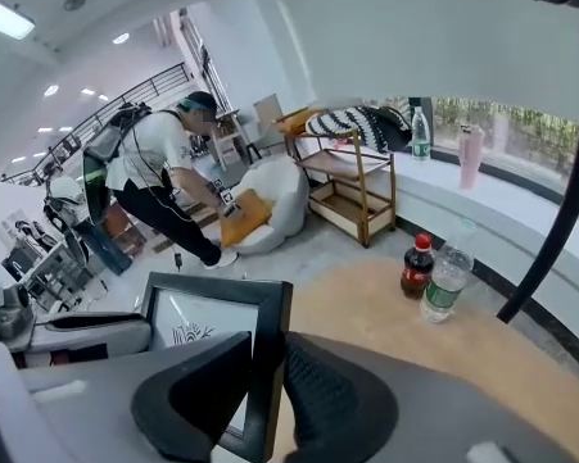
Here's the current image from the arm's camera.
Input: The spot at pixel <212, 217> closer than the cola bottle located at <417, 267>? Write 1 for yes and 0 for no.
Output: 0
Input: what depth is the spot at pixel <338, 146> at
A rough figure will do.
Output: 1657 millimeters.
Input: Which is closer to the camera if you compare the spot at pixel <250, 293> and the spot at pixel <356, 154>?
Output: The spot at pixel <250, 293>.
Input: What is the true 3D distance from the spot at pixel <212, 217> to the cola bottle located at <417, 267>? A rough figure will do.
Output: 2185 millimeters.
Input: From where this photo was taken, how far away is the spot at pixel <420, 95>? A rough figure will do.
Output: 808 millimeters.
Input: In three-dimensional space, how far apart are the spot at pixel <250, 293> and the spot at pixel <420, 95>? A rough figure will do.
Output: 1246 millimeters.
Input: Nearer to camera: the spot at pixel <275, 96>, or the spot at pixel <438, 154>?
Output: The spot at pixel <438, 154>.
